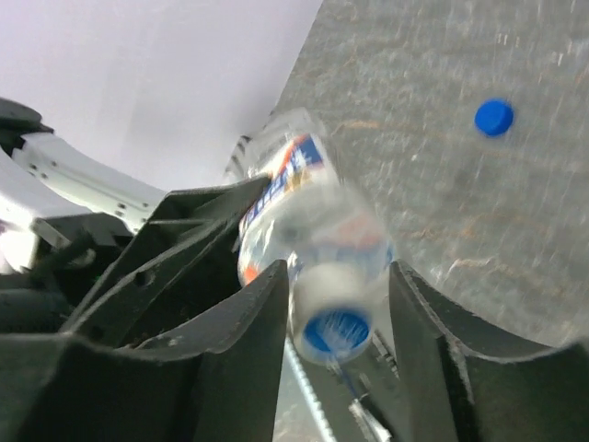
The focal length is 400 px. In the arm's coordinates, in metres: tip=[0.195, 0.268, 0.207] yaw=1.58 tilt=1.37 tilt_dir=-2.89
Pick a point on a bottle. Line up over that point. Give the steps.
Bottle: pixel (311, 225)
Where the gripper would land: (360, 271)
Error right in the picture ≈ -0.010 m
Error up in the picture ≈ 0.018 m
Picture right, in the arm's axes = (cos(yaw), sin(yaw)) = (cos(1.58), sin(1.58)) = (-0.009, 1.000)
Picture up, in the arm's axes = (-sin(yaw), cos(yaw)) = (-1.000, -0.009)
Move = error right × picture right + error up × picture up = -0.010 × (-0.009, 1.000) + 0.018 × (-1.000, -0.009) = (-0.018, -0.010) m
Target = tip + move = (0.195, 0.268) + (-0.018, -0.010) = (0.177, 0.258) m
Distance to move = √((-0.018)² + (-0.010)²) = 0.021 m
Lined up to begin with (within 0.02 m)? 0.021 ≥ 0.02, so no
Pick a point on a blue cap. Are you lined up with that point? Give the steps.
Blue cap: pixel (495, 112)
Where the gripper would land: (360, 271)
Error right in the picture ≈ -0.012 m, after correcting for the viewing angle (in raw pixels, the point is right of the landing spot)
Error up in the picture ≈ 0.164 m
Picture right, in the arm's axes = (cos(yaw), sin(yaw)) = (cos(1.58), sin(1.58)) = (-0.009, 1.000)
Picture up, in the arm's axes = (-sin(yaw), cos(yaw)) = (-1.000, -0.009)
Move = error right × picture right + error up × picture up = -0.012 × (-0.009, 1.000) + 0.164 × (-1.000, -0.009) = (-0.164, -0.013) m
Target = tip + move = (0.195, 0.268) + (-0.164, -0.013) = (0.031, 0.255) m
Distance to move = √((-0.164)² + (-0.013)²) = 0.165 m
Lined up (within 0.02 m)? 0.165 ≥ 0.02, so no
